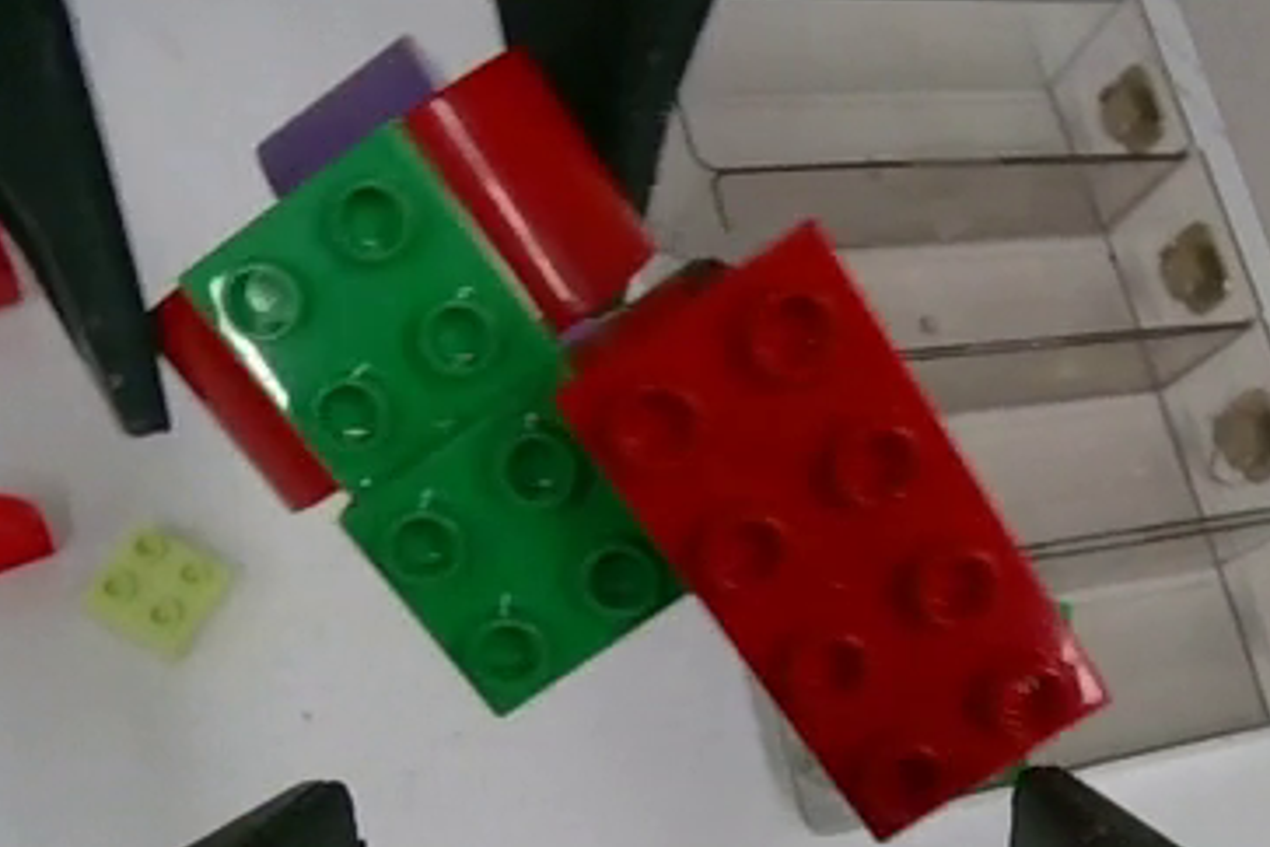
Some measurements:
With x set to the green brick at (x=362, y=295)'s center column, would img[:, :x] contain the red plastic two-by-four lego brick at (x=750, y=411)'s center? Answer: no
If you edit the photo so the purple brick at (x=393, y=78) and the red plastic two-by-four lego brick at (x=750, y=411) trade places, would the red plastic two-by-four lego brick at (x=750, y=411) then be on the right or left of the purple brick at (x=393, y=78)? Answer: left
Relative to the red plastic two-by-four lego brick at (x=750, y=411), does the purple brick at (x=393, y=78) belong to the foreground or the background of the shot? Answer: the background
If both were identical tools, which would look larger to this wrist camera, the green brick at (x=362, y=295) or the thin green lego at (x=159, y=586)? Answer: the green brick
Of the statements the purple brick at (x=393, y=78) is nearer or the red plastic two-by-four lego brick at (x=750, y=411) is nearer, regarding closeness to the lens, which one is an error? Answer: the purple brick is nearer
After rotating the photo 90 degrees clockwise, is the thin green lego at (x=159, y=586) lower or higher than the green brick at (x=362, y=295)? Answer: higher
